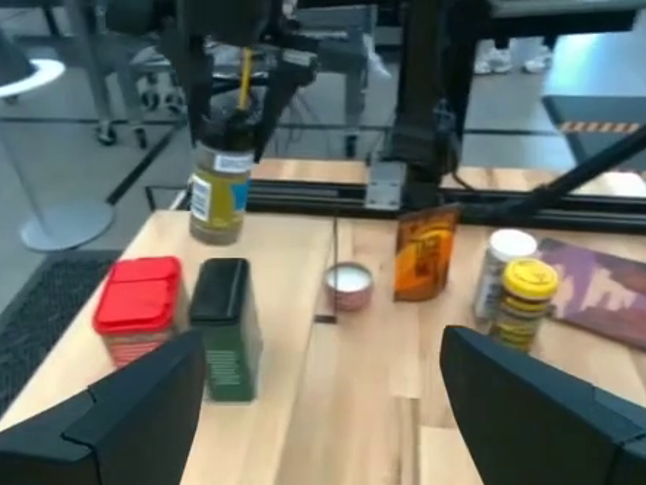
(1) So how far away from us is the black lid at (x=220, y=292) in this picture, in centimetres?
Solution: 29.0 cm.
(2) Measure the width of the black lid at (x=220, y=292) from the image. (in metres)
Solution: 0.031 m.
